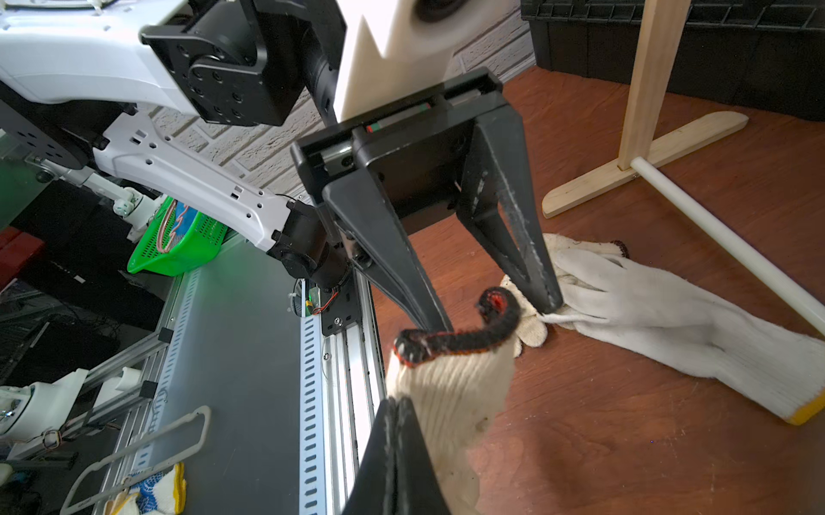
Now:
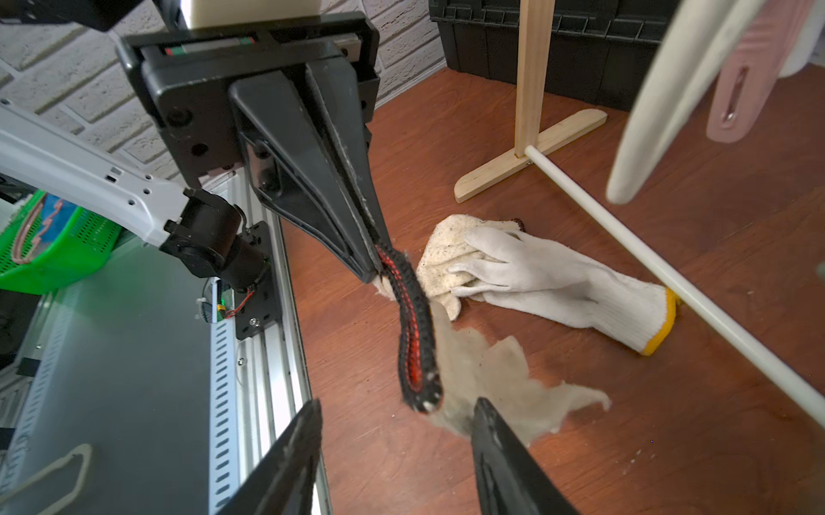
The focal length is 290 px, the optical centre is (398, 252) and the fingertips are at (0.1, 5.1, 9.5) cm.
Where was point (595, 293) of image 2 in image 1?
[722, 340]
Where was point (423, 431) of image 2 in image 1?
[501, 456]
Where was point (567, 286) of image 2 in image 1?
[683, 326]
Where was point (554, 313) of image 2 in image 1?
[664, 355]
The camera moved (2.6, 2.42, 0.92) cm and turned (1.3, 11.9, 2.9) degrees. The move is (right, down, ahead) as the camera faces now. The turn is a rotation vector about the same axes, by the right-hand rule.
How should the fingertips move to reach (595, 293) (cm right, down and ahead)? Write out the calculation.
Match in image 1: (722, 340)
Lens distortion: small, but non-square pixels can throw off triangulation
Depth ≈ 28.3 cm
Right of the camera ≈ 19.4 cm
Down from the camera ≈ 3.7 cm
From the fingertips = (right, down, depth) - fingertips = (19.4, 3.7, 28.3) - (0.1, 5.1, 9.5) = (19.3, -1.4, 18.8) cm
Between the fingers? no
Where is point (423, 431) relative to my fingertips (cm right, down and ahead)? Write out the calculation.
Match in image 1: (501, 456)
Lens distortion: small
Corrected for the turn = (501, 456) rotated by (-1.3, -11.9, -2.9) degrees = (448, 451)
Parallax in x = 448 - 423 = 25 px
Pixels from centre = 448 - 398 = 50 px
Depth = (focal length * move right - pixels from centre * move ahead) / parallax = (290 * 2.6 - 50 * 0.92) / 25 = (754 - 46) / 25 = 708 / 25 = 28.3 cm
Right of the camera ≈ 2.5 cm
Down from the camera ≈ 16.3 cm
From the fingertips = (right, down, depth) - fingertips = (2.5, 16.3, 28.3) - (0.1, 5.1, 9.5) = (2.4, 11.2, 18.8) cm
Between the fingers? no
